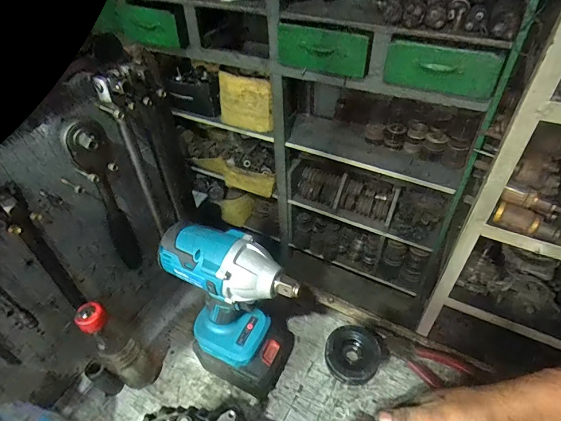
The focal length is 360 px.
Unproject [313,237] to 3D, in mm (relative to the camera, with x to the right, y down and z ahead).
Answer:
(157, 127, 1692)

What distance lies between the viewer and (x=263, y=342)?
1.495 ft

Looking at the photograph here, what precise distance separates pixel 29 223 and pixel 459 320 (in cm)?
130.7

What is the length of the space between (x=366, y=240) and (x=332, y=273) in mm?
335

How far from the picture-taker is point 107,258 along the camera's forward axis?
1.672ft

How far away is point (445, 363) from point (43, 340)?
1.859ft

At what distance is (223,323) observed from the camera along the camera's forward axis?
452 millimetres

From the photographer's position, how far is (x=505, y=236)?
878 mm

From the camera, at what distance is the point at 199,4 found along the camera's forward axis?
3.680ft

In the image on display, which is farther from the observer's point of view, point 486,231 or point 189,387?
point 486,231

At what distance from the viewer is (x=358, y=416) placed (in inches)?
19.52

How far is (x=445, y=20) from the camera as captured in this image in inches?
34.90

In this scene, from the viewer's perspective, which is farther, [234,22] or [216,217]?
[216,217]

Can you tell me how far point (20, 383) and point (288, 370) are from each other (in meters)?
0.36

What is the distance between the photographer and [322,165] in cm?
147.3

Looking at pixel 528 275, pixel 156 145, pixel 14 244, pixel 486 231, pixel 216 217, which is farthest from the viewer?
pixel 216 217

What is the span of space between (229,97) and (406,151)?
0.68 m

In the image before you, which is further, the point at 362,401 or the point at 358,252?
the point at 358,252

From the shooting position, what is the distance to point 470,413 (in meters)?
0.35

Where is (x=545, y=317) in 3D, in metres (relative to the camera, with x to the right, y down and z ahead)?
(0.771, 0.311, 1.034)

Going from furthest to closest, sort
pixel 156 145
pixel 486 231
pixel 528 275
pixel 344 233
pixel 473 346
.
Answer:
pixel 344 233
pixel 473 346
pixel 528 275
pixel 486 231
pixel 156 145

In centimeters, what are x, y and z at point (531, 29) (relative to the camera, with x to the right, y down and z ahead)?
(55.2, -39.8, 78.1)

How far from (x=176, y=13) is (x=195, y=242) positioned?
1.06 meters
